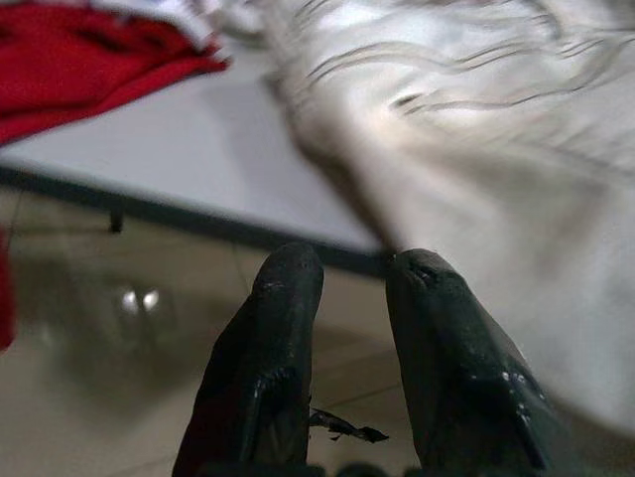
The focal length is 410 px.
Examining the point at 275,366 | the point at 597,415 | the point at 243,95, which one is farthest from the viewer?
the point at 243,95

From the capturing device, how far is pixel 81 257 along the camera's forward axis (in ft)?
2.774

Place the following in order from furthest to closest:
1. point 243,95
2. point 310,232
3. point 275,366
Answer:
point 243,95 > point 310,232 > point 275,366

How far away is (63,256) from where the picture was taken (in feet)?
2.777

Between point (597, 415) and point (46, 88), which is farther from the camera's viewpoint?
point (46, 88)

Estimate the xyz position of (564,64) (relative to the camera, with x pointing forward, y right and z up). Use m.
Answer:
(0.203, 0.126, 0.095)

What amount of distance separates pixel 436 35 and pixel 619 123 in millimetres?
118

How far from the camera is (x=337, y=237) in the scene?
0.151 meters

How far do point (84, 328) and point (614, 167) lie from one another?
94.7cm

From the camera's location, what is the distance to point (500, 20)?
0.255 meters

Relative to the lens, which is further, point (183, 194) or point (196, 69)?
point (196, 69)

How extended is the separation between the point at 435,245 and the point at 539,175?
3.7cm

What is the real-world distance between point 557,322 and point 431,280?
0.176 ft

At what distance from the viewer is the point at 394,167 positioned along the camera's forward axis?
0.449 ft

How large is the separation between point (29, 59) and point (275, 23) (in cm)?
11.4

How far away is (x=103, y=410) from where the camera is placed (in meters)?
0.814

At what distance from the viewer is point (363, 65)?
171 mm

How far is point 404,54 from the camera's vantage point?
18.7 cm

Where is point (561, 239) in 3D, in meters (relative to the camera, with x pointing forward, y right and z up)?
(0.111, 0.067, 0.002)

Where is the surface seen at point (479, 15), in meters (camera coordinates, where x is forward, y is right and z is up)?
(0.257, 0.104, 0.151)

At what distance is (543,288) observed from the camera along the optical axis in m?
0.110

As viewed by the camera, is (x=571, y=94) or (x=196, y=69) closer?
(x=571, y=94)

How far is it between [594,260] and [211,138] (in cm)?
16.8
